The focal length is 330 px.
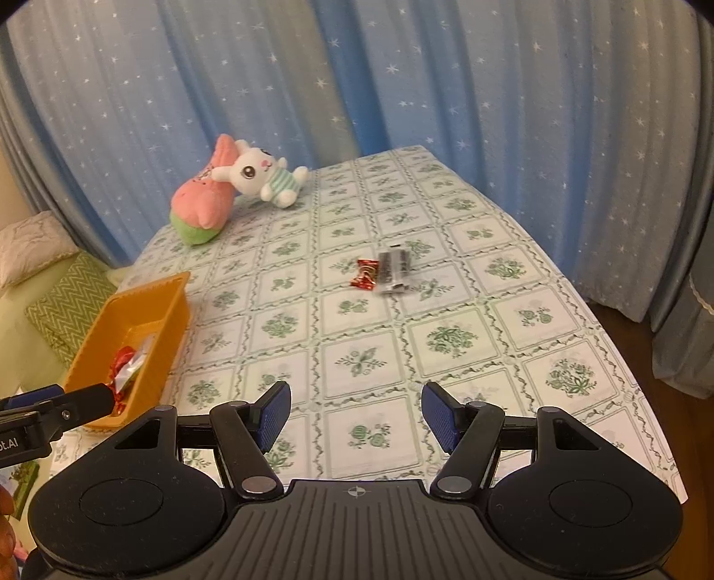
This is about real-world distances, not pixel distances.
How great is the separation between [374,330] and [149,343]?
0.345 meters

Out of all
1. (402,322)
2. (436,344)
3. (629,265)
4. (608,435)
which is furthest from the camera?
(629,265)

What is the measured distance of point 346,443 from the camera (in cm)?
29.5

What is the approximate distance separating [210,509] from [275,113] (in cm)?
99.7

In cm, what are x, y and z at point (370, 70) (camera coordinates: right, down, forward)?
(3.7, -62.8, 71.7)

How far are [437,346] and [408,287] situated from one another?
0.344 feet

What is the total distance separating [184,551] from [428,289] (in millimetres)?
398

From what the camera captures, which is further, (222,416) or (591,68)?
(591,68)

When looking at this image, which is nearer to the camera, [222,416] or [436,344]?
[222,416]

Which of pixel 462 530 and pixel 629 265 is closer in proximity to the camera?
pixel 462 530

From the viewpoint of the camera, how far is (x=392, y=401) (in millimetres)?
316

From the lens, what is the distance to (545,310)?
339 mm

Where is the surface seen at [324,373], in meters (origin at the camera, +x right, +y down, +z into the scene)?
(-0.035, 0.070, 0.360)

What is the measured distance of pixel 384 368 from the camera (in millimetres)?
346

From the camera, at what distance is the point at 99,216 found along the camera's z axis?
1149 mm

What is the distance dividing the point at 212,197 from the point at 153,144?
1.905 ft

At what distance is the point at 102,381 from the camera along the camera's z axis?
1.418ft

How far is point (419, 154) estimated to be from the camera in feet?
2.444

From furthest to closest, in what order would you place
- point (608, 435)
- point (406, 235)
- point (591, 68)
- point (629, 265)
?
point (629, 265) > point (591, 68) > point (406, 235) > point (608, 435)

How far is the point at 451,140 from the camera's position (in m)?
0.838

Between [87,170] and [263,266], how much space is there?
119.7 centimetres

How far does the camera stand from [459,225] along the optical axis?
1.615ft

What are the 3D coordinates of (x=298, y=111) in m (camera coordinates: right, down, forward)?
(-0.159, -0.551, 0.804)
